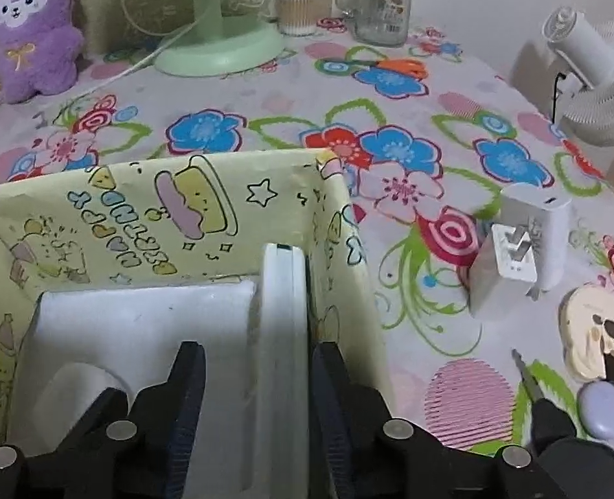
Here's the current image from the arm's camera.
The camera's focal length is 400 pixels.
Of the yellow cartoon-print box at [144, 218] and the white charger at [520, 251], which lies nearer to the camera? The yellow cartoon-print box.
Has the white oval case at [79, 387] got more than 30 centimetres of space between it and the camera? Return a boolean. False
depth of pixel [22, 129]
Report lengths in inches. 14.5 inches.
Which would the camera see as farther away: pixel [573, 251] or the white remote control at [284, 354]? Pixel [573, 251].
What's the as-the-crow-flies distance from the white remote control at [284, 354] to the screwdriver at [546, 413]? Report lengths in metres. 0.161 metres.
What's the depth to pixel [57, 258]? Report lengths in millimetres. 192 millimetres.
